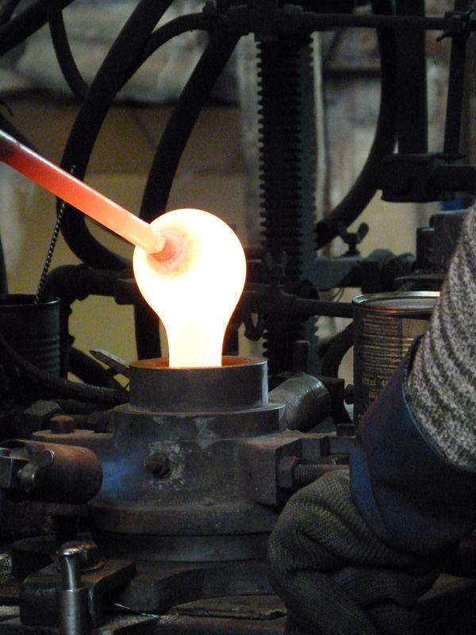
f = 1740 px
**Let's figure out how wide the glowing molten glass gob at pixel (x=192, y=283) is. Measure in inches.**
4.1 inches

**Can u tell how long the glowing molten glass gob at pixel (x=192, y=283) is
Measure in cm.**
15.8 centimetres

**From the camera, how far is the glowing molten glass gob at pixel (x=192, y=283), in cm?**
173.5 centimetres

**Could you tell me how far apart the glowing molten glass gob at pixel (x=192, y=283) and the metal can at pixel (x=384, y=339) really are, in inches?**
8.2 inches

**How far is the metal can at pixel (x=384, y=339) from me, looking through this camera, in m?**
1.777 metres

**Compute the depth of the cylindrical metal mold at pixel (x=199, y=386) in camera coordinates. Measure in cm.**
170.8 centimetres

